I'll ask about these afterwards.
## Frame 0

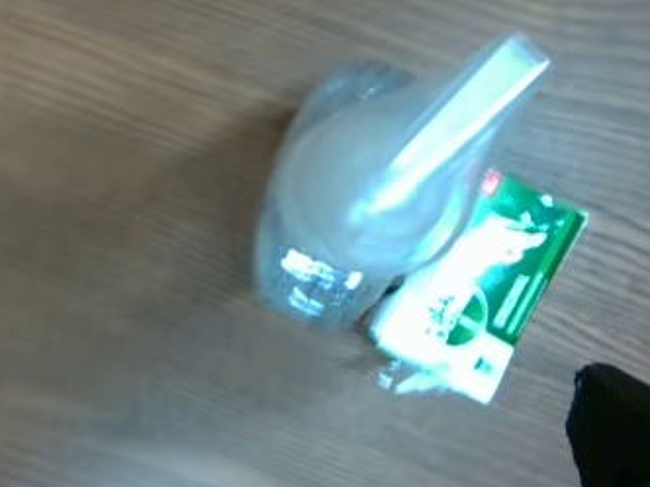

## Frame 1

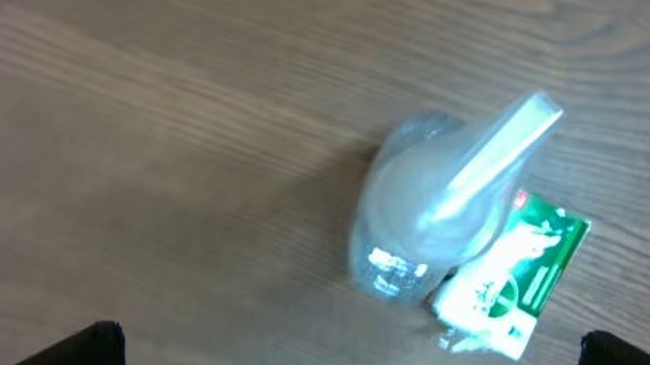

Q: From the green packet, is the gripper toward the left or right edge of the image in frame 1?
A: left
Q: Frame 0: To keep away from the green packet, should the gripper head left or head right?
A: left
